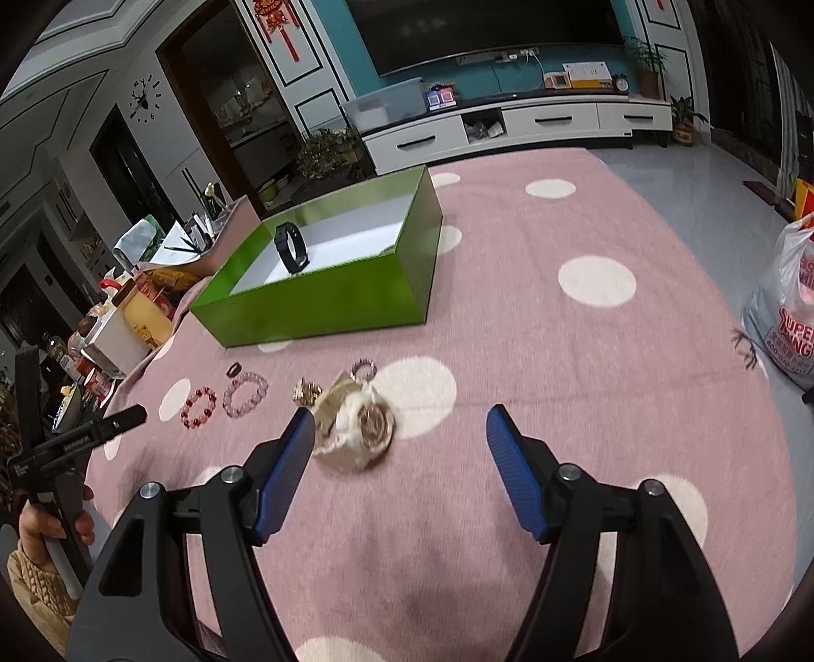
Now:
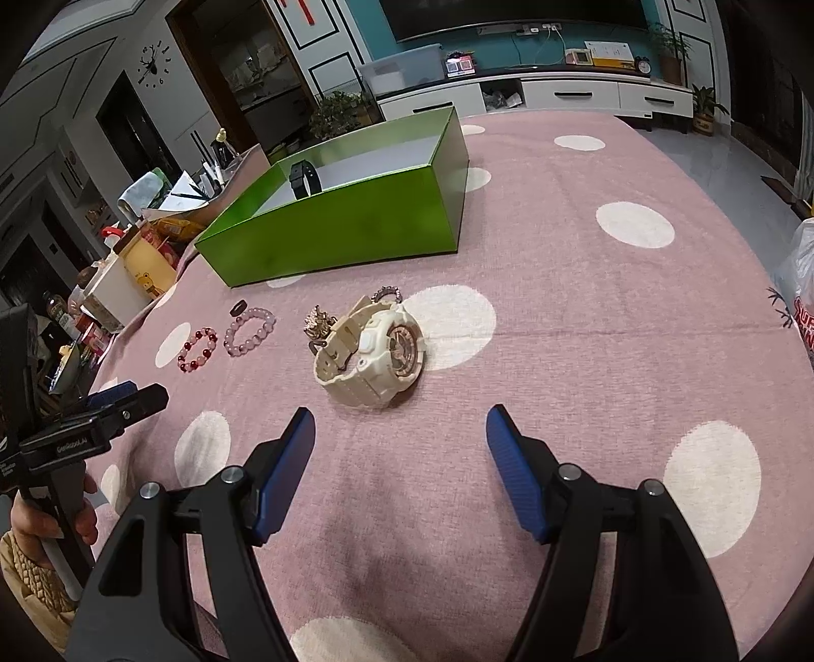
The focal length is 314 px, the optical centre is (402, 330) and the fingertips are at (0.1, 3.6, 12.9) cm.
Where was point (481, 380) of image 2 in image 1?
[441, 446]
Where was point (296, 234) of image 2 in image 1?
[282, 307]
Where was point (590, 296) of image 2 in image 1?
[544, 364]
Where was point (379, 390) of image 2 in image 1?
[355, 459]
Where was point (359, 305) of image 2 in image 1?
[338, 380]
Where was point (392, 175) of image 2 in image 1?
[363, 260]
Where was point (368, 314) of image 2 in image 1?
[345, 392]
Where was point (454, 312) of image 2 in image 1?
[421, 385]
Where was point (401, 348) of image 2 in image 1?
[372, 422]
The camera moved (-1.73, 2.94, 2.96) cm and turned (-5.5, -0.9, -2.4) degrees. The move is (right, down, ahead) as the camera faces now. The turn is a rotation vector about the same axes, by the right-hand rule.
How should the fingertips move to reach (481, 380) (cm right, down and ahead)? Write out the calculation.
In image 1: (441, 446)
Lens distortion: small
Corrected for the turn = (441, 446) rotated by (5.5, 0.9, 2.4) degrees = (441, 415)
Shift in x = 441 - 481 = -40 px
Pixels from centre = 441 - 402 = 39 px
Depth = (focal length × move right - pixels from centre × move ahead) / shift = (314 × (-1.73) - 39 × 2.96) / (-40) = (-543.22 - 115.44) / (-40) = -658.66 / (-40) = 16.5 cm
Right of the camera = (x - centre x) × depth / focal length = (481 - 402) × 16.5 / 314 = 4.2 cm
Down from the camera = (y - centre y) × depth / focal length = (380 - 330) × 16.5 / 314 = 2.6 cm
Offset = (right, down, depth) - fingertips = (4.2, 2.6, 16.5) - (0.1, 3.6, 12.9) = (4.1, -1.0, 3.6) cm
If I closed now, would that point be between the fingertips? no
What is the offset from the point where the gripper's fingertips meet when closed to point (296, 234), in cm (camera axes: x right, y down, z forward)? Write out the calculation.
In image 1: (282, 307)
Lens distortion: too large to triangulate
Estimated depth ≈ 25.1 cm
Right of the camera ≈ -9.2 cm
Down from the camera ≈ -8.3 cm
Offset = (right, down, depth) - fingertips = (-9.2, -8.3, 25.1) - (0.1, 3.6, 12.9) = (-9.3, -11.9, 12.2) cm
If I closed now, would that point be between the fingertips? no
